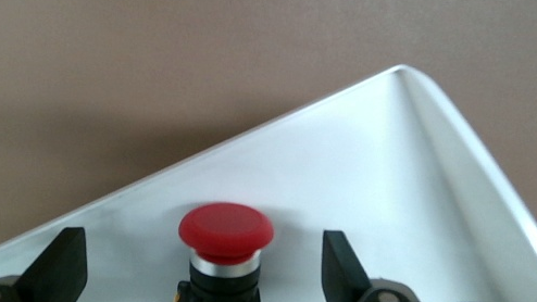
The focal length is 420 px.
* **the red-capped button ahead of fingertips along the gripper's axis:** 0.2 inches
